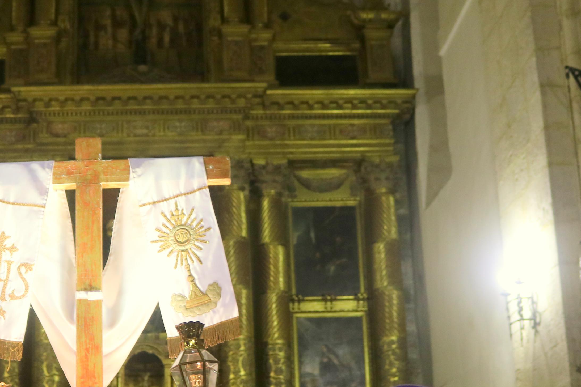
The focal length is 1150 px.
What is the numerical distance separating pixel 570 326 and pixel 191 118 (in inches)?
288

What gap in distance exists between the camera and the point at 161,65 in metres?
16.6

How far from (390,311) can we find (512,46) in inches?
192

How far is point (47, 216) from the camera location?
322 inches

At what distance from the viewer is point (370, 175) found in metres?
16.1

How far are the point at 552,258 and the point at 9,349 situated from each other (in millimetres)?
5031

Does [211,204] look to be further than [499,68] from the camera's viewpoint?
No

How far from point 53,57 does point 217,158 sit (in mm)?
8349

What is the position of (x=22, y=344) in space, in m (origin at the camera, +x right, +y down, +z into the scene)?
(-2.16, 1.21, 9.10)

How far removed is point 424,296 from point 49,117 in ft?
18.7

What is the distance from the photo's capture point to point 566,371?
394 inches

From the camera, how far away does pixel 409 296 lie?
15883 millimetres

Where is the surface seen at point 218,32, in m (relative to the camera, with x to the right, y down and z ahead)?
(-1.03, -2.28, 16.34)

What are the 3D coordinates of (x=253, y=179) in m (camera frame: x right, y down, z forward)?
(-0.52, -0.20, 15.99)

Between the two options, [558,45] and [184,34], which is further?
[184,34]

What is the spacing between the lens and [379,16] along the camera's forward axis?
16.6 m

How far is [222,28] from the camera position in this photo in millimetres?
16200

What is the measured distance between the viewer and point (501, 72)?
39.6 ft

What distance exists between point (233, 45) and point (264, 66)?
0.53 metres

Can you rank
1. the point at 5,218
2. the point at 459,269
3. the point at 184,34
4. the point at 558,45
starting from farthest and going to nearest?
the point at 184,34
the point at 459,269
the point at 558,45
the point at 5,218

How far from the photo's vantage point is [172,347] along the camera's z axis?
7.49m

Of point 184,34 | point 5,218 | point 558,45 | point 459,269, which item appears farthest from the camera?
point 184,34
